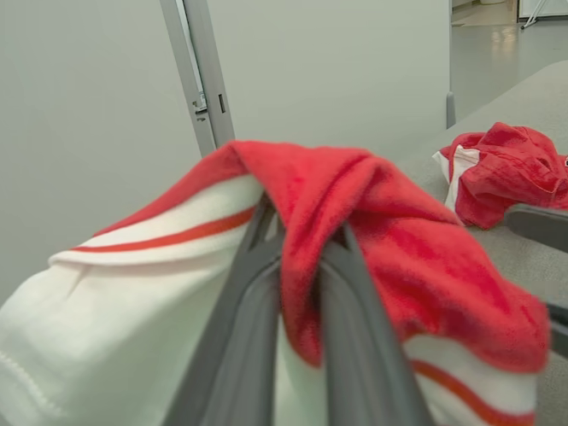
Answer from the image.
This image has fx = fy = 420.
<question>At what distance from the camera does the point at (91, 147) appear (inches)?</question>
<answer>That's 23.8 inches.</answer>
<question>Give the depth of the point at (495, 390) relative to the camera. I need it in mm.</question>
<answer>Estimated at 81 millimetres.</answer>
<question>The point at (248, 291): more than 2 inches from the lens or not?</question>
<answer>Yes</answer>
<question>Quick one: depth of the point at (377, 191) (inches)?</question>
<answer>Its depth is about 3.7 inches.</answer>
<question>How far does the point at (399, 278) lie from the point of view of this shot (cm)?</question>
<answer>About 8.7 centimetres.</answer>
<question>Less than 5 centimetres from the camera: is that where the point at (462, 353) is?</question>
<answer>No</answer>
